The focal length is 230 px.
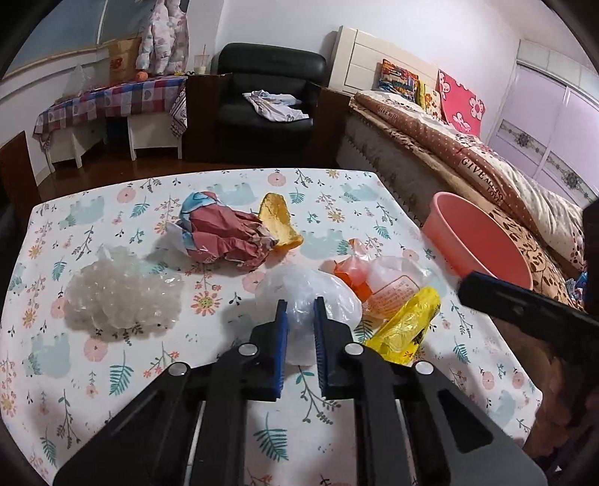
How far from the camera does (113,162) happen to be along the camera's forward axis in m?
1.110

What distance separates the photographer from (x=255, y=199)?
0.252 metres

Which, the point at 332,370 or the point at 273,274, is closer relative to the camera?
the point at 332,370

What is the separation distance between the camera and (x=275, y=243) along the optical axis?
0.578ft

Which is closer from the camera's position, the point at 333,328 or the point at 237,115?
the point at 333,328

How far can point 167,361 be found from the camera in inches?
4.58

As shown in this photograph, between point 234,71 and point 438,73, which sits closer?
point 234,71

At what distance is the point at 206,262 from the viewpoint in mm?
167

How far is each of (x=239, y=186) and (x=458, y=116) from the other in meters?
2.410

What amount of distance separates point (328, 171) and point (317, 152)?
1066mm

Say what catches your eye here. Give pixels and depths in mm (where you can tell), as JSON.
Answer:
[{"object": "clear plastic bag", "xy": [330, 295]}, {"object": "checked cloth", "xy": [112, 101]}, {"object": "black armchair", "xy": [270, 90], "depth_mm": 1299}, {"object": "bucket", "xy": [483, 239], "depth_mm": 342}, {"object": "orange-tinted bag", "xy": [352, 273], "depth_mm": 160}, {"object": "yellow wrapper", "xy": [406, 329], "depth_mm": 144}]

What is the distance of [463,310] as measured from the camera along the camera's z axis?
197 mm

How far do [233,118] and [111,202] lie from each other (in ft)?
3.532

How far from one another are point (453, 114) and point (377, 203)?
220.5cm

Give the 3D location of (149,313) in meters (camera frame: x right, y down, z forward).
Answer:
(-0.090, 0.040, 0.111)

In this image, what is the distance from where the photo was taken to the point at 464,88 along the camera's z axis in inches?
58.37

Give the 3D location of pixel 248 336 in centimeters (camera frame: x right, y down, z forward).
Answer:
(-3.5, 6.1, 14.5)

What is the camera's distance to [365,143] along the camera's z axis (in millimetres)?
1020
